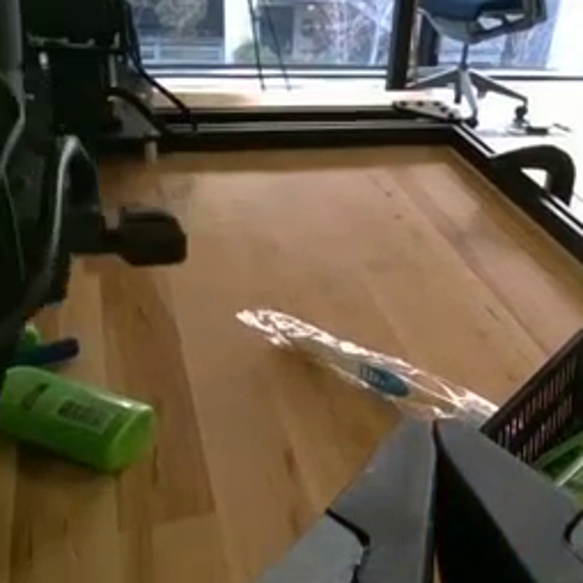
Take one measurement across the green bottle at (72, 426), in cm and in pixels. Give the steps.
Actual size: about 3.3 cm
Edges: (64, 453), (86, 385)
Size in the image = sqrt((86 - 64)^2 + (453 - 385)^2) = 71 px
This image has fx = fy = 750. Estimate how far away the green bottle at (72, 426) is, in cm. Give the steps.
Distance from the camera = focal length * actual size / size in the image = 750 * 3.3 / 71 = 34.9 cm
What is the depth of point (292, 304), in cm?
50.0
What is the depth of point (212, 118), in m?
0.75
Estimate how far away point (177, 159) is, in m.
0.69
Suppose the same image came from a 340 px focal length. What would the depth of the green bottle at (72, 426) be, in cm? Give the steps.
Distance from the camera = focal length * actual size / size in the image = 340 * 3.3 / 71 = 15.8 cm
